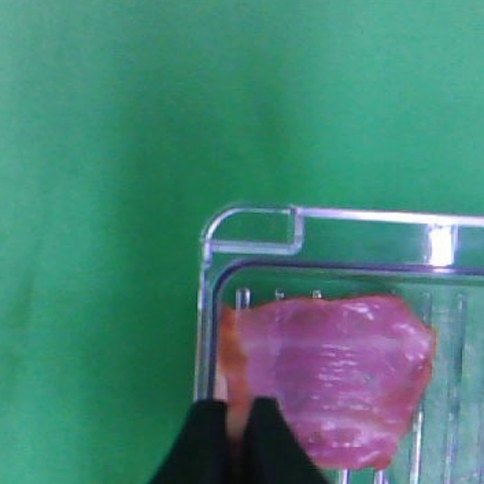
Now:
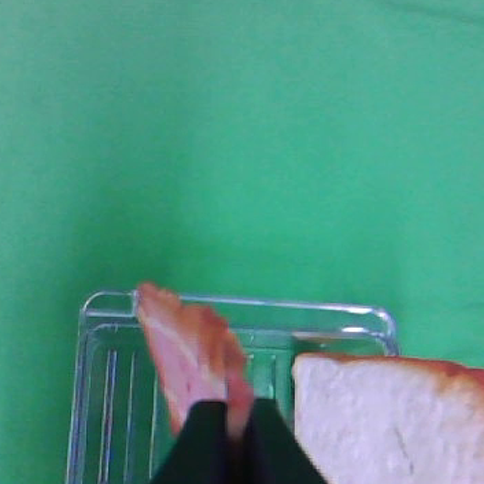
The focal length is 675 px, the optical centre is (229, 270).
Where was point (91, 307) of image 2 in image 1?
[219, 238]
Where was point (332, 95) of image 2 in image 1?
out of view
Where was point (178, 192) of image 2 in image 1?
[352, 23]
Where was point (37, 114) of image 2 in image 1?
out of view
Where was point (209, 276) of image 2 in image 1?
[397, 168]
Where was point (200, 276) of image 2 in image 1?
[384, 168]
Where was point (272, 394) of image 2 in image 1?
out of view
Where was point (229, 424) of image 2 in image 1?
on the gripper
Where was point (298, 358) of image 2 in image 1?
out of view
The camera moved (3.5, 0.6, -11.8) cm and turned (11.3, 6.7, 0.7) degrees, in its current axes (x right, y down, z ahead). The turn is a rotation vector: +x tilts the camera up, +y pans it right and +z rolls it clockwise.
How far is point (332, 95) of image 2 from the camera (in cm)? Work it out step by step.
Match in image 1: out of view, so can't triangulate
Estimated depth ≈ 35.0 cm
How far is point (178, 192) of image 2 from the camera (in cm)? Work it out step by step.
Match in image 1: (352, 23)
Lens distortion: small
Without the rotation = (352, 23) rotated by (-11.3, -6.7, -0.7) degrees = (265, 167)
Parallax in x = 265 - 178 = 87 px
Pixels from centre = 265 - 229 = 36 px
Depth = (focal length * move right - pixels from centre * move ahead) / parallax = (675 * 3.5 - 36 * (-11.8)) / 87 = (2362.5 - (-424.8)) / 87 = 2787.3 / 87 = 32.0 cm
